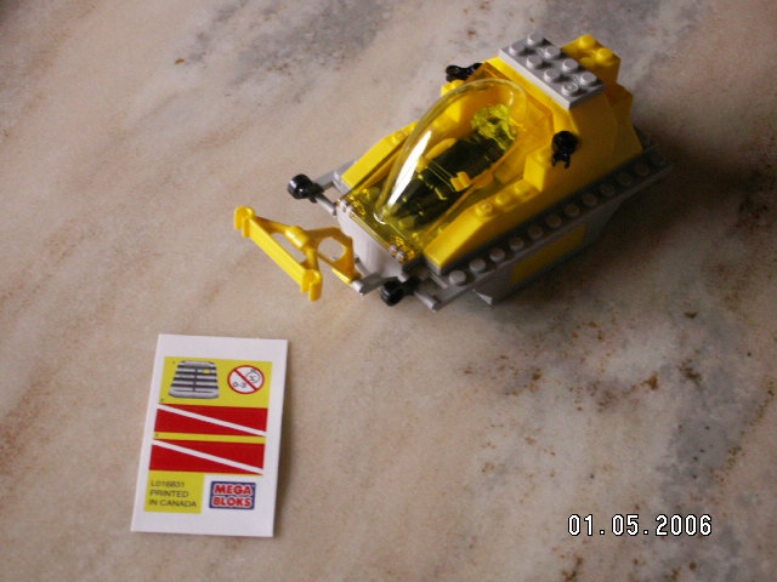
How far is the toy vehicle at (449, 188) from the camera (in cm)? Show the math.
Edge pixels: (292, 278), (619, 58)
Real span ~ 12.6 cm
Apparent span = sqrt((619 - 292)**2 + (278 - 58)**2) = 394 px
Focal length ~ 1390 px
Depth = focal length * real span / apparent span = 1390 * 12.6 / 394 = 44.5 cm
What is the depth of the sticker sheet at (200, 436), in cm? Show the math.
Edge pixels: (209, 336), (209, 535)
Real span ~ 5.9 cm
Apparent span = 535 - 336 = 199 px
Depth = focal length * real span / apparent span = 1390 * 5.9 / 199 = 41.2 cm
